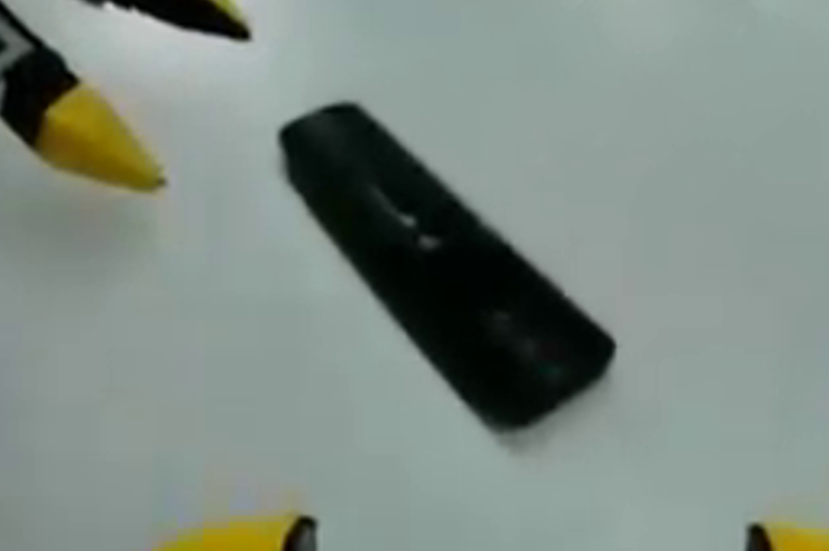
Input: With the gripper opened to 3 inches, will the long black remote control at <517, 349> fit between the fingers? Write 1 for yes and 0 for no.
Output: 1
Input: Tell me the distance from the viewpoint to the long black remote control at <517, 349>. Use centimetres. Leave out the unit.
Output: 17.5
